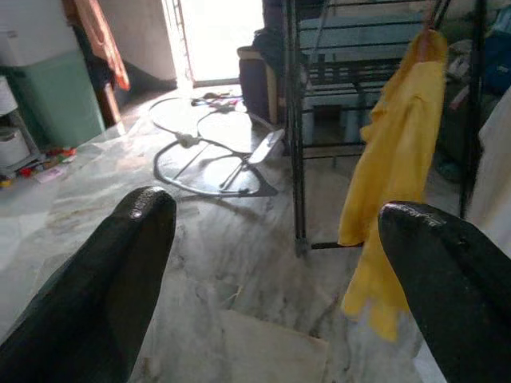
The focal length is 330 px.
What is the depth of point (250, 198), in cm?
137.8
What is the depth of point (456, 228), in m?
0.074
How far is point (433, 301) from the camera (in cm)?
7.5
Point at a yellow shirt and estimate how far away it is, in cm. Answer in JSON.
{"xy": [391, 171], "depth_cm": 48.7}
